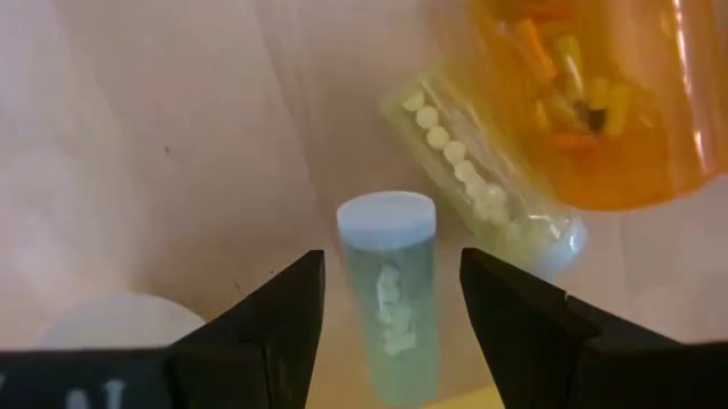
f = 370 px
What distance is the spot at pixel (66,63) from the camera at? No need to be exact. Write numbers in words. ten centimetres
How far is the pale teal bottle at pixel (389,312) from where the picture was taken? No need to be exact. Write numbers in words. eleven centimetres
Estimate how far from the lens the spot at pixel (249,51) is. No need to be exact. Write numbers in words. ten centimetres
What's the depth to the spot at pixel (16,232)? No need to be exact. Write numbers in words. eleven centimetres
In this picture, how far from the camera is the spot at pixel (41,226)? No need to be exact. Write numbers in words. eleven centimetres
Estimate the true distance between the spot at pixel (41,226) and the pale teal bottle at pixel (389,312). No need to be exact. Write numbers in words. eleven centimetres
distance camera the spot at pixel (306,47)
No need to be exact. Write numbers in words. ten centimetres
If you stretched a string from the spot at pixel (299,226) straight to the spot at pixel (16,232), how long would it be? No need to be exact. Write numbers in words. eight centimetres
